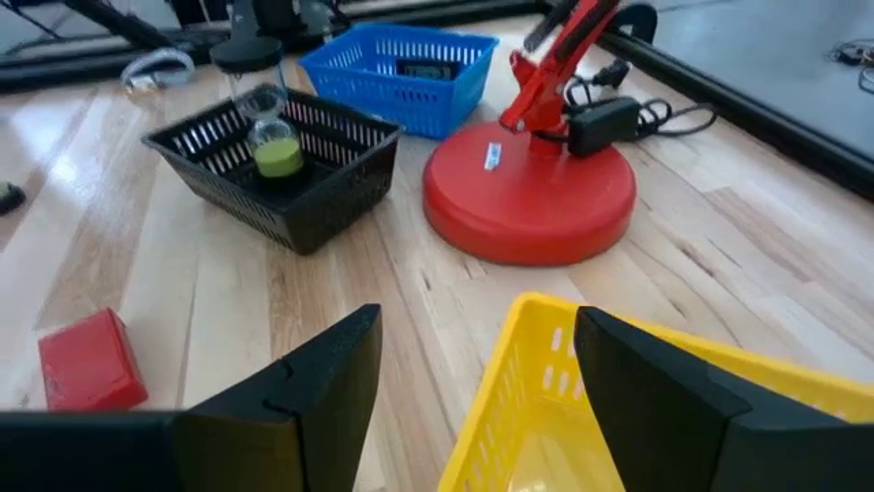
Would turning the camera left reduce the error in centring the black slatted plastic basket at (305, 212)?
yes
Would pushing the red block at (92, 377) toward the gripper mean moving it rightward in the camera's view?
yes
